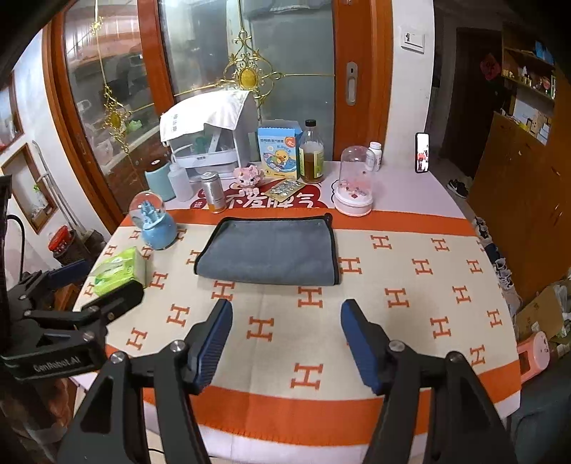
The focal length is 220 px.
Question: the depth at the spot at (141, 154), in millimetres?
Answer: 962 millimetres.

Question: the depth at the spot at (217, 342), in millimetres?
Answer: 97 millimetres.

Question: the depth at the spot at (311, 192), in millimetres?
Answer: 631 millimetres.

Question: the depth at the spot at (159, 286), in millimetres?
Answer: 435 millimetres.

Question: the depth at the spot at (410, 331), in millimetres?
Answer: 334 millimetres.

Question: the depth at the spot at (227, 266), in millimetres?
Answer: 438 millimetres.

